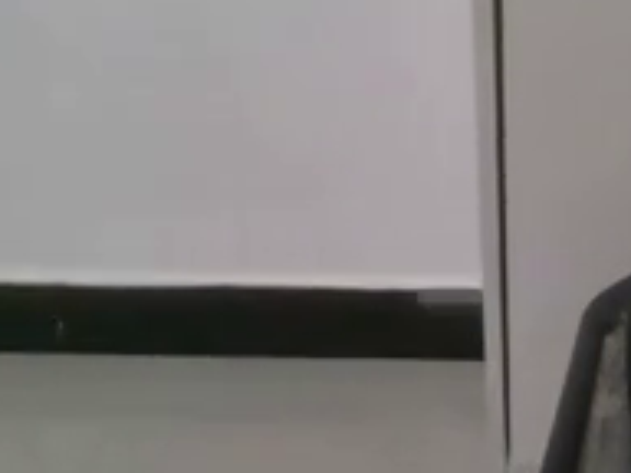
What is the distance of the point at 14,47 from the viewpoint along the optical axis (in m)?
0.854

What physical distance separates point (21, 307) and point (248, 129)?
26.6 cm

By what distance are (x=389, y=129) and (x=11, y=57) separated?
270mm

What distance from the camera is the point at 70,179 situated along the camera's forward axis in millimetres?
911

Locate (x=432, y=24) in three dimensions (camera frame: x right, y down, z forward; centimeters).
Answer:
(8.3, -14.7, 78.0)

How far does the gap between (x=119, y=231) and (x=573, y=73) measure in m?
0.533

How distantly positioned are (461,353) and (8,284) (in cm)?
37.6

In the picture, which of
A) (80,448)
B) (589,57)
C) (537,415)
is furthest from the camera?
(80,448)

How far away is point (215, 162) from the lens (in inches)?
34.58

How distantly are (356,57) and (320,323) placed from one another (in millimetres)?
240

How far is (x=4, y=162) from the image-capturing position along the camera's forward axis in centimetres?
91.4

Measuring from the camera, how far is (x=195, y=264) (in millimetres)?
934

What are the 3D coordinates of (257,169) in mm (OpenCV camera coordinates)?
(-40, -50, 873)

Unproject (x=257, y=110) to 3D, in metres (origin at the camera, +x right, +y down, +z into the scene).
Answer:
(-0.038, -0.091, 0.845)

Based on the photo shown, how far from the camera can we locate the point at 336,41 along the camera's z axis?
801 mm

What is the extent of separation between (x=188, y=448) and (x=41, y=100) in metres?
0.282

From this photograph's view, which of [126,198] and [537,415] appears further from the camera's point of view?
[126,198]

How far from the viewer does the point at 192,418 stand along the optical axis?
915 mm

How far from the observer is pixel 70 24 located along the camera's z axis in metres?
0.835

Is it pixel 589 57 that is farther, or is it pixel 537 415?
pixel 537 415

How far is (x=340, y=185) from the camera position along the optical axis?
0.869m

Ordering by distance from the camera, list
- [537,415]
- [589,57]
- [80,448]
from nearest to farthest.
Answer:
[589,57] < [537,415] < [80,448]
